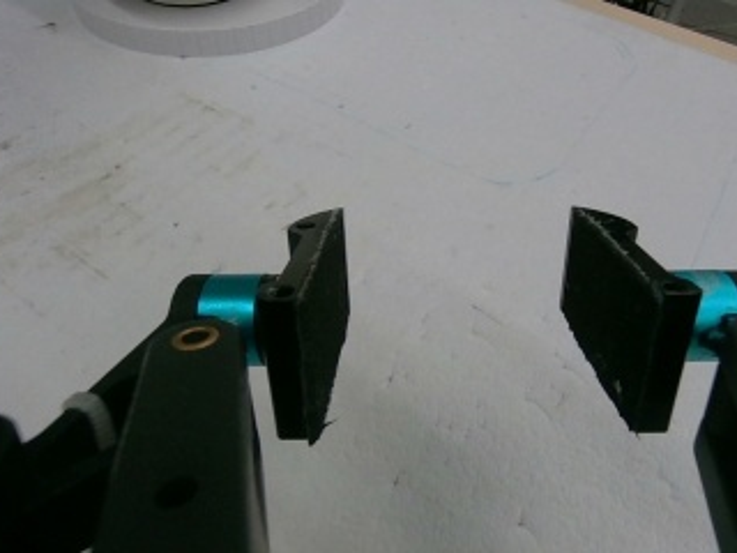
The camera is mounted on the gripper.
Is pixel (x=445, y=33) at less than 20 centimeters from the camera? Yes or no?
No.

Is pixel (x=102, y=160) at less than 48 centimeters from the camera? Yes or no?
Yes.

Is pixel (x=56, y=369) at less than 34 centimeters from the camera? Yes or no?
Yes.

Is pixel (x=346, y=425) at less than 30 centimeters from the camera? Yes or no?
Yes.

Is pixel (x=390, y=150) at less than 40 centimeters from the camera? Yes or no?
Yes.

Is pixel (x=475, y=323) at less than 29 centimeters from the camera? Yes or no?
Yes.

